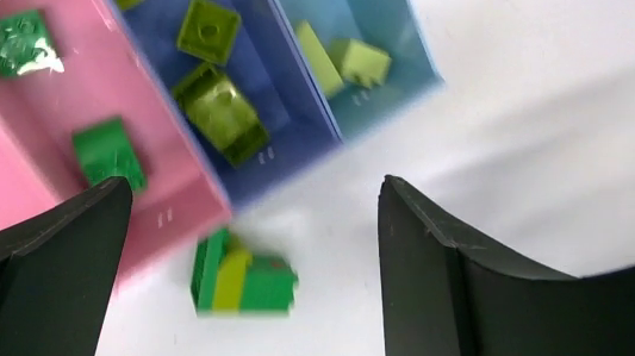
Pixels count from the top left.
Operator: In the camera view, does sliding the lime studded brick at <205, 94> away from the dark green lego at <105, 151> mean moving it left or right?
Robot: right
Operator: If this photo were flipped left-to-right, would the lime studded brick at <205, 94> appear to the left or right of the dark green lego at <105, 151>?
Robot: left
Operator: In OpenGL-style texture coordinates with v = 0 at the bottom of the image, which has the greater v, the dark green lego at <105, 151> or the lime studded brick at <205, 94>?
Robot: the lime studded brick
